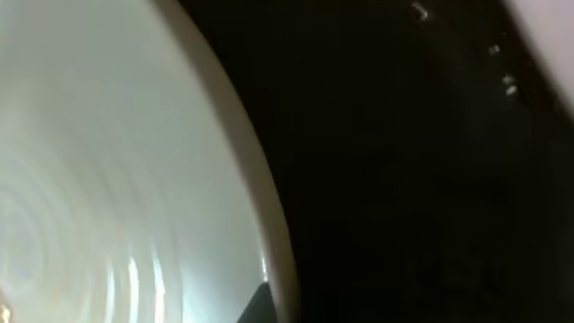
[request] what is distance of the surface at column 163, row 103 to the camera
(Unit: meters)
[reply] About 0.108 meters.
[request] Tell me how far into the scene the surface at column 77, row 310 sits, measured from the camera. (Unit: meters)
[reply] It's about 0.137 meters away.
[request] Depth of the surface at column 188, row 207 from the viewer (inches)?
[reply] I'd estimate 4.4 inches.
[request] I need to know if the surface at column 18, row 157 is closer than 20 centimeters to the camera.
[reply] yes
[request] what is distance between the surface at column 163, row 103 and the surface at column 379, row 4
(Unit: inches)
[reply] Approximately 1.9 inches.
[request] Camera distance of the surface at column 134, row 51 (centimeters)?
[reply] 10.8 centimeters, roughly.
